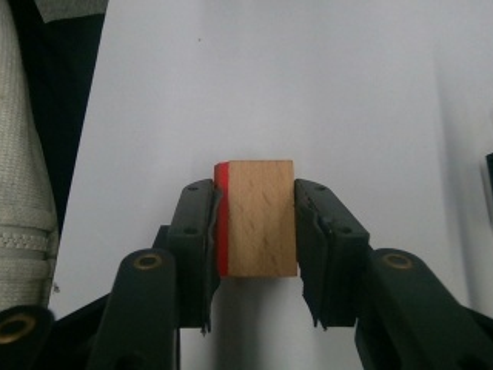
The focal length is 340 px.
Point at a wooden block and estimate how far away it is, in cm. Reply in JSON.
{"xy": [256, 250], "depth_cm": 8.5}
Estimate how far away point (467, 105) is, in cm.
13.2
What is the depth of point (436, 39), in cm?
14.0
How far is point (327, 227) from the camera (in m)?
0.071
